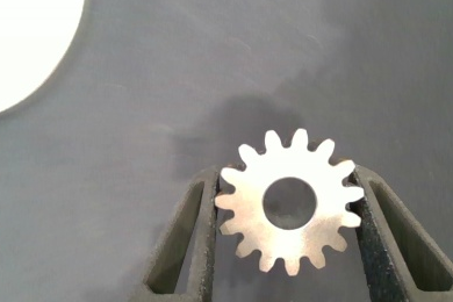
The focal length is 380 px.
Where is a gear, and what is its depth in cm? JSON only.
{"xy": [285, 162], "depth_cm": 10.0}
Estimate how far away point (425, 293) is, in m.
0.074
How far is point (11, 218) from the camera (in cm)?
18.7
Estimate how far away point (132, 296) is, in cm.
7.4
